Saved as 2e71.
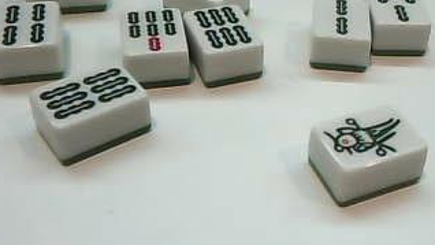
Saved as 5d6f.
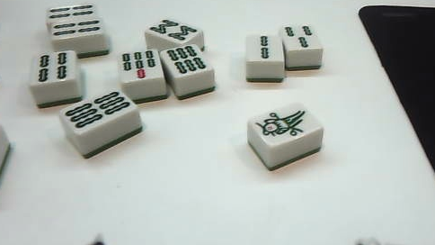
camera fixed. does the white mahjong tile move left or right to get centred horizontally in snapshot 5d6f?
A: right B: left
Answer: B
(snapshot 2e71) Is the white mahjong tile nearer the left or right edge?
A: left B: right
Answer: B
